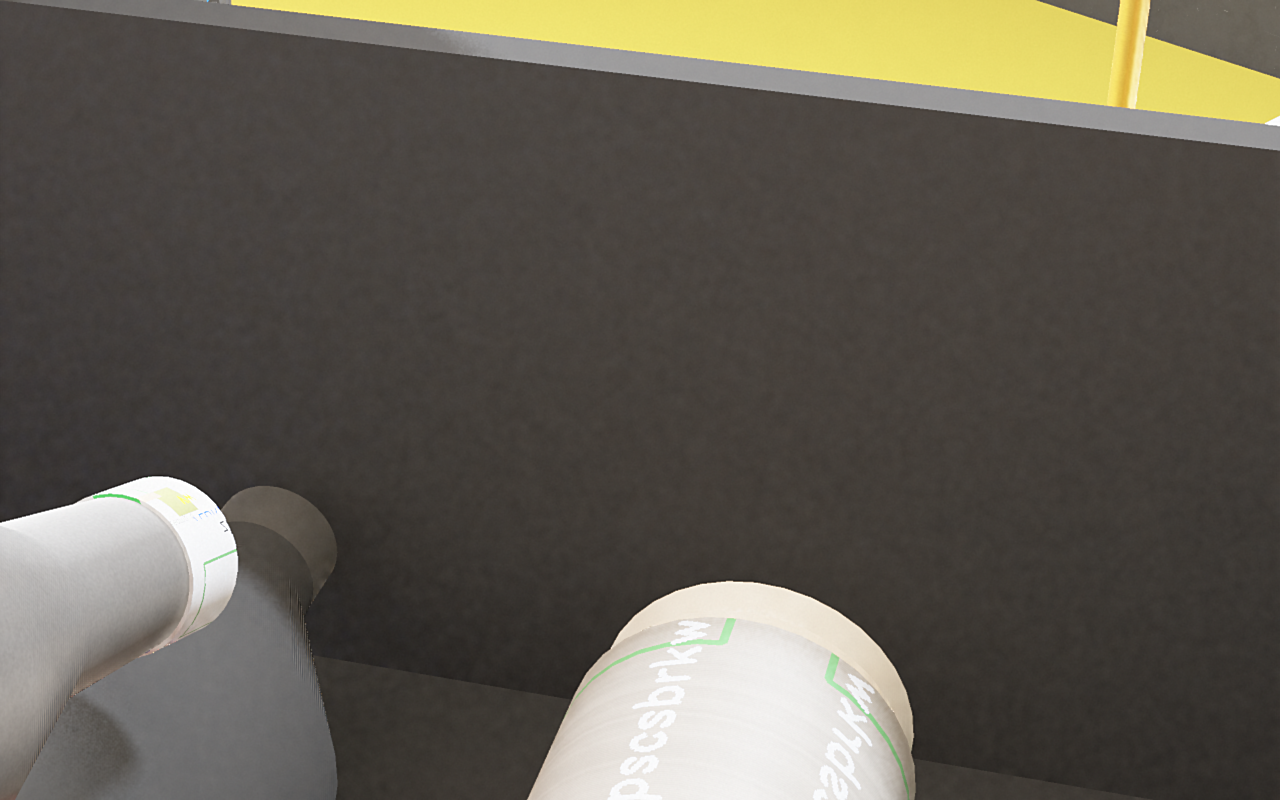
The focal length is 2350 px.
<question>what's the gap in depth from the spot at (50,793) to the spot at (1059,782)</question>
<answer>14.2 cm.</answer>
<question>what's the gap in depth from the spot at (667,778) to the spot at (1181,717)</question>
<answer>10.3 cm.</answer>
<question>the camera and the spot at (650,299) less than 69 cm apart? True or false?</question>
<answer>True.</answer>
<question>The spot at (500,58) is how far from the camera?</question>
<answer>50.2 cm.</answer>
